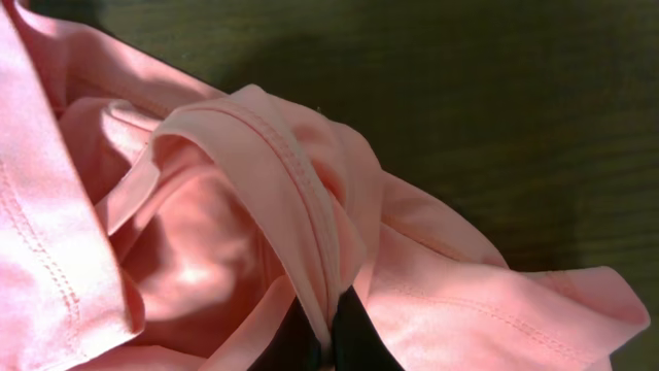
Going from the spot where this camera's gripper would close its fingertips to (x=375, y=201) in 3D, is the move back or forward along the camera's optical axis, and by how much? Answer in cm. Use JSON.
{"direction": "forward", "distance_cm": 2.6}

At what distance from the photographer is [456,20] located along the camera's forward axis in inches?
5.12

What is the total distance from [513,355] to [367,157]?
90 mm

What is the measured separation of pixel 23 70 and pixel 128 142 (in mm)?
33

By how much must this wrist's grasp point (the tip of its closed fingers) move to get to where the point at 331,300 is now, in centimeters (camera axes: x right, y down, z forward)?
(0.1, -0.7, -1.5)

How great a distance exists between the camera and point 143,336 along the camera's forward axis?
4.74 inches

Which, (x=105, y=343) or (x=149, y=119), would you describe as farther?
(x=149, y=119)

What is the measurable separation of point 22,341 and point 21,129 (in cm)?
6.0

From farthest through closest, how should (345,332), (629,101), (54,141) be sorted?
1. (629,101)
2. (54,141)
3. (345,332)

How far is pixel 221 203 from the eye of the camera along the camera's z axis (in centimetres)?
11.7

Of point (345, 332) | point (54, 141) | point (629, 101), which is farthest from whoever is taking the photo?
point (629, 101)

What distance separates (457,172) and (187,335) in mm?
121

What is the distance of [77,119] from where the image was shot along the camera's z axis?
0.376 feet

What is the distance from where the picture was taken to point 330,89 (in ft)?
0.427

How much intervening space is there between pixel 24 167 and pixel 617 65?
20.9cm

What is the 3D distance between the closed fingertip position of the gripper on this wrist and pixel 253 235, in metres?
0.040

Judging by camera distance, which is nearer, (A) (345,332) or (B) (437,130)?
(A) (345,332)

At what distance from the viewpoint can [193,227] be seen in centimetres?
11.6

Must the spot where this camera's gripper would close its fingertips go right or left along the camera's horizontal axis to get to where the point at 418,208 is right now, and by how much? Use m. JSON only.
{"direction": "right", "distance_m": 0.036}

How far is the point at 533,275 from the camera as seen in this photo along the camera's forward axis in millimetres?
130

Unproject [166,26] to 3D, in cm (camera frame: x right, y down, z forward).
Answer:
(-6.1, -6.0, 12.6)

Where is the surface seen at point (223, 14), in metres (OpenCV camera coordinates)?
(-0.039, -0.064, 0.127)

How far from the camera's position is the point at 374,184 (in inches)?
4.80

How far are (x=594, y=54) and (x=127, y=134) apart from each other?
18.2 cm

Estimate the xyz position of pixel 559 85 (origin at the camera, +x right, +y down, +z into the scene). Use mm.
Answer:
(94, -40, 133)

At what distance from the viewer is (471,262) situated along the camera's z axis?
0.413 ft
